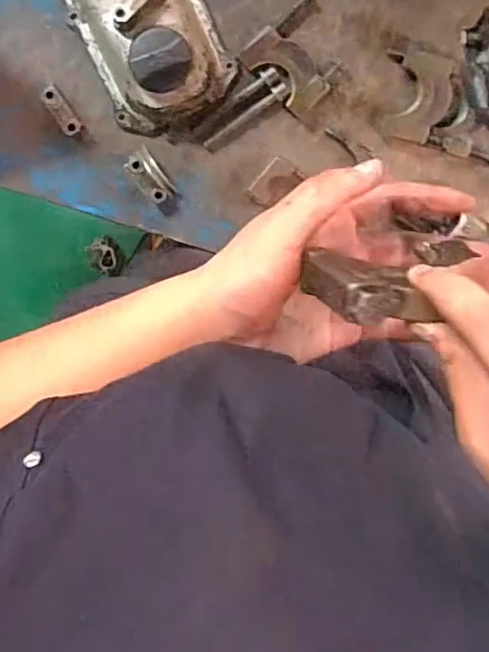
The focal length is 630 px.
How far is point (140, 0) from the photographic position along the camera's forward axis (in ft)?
1.792

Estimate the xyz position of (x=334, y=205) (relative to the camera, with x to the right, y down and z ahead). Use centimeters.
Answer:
(4.6, -6.5, 33.0)

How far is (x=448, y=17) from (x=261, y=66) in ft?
0.706

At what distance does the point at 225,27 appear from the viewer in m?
0.626

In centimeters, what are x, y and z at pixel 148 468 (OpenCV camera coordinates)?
(-4.3, 5.7, 28.6)

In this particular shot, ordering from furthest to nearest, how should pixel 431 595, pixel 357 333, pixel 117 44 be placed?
pixel 117 44 → pixel 357 333 → pixel 431 595

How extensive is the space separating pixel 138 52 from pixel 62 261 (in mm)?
871

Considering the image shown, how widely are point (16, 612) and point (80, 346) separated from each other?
0.160 m

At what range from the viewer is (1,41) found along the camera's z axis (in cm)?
59.5

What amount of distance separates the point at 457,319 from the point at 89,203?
0.500m

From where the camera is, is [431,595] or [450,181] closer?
[431,595]

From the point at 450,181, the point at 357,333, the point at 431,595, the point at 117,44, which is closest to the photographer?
the point at 431,595

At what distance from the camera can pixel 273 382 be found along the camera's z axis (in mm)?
348

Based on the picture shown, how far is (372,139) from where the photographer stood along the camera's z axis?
0.694m

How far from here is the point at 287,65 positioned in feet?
2.098

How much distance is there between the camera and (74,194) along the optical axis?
682mm

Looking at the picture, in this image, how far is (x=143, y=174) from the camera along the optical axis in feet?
2.140

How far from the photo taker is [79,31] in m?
0.599

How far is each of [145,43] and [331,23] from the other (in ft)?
0.702

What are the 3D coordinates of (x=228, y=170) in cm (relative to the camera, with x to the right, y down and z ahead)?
(-1.8, -17.9, 69.3)

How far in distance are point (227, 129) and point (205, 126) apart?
2.5 cm

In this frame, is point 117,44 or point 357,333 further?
point 117,44
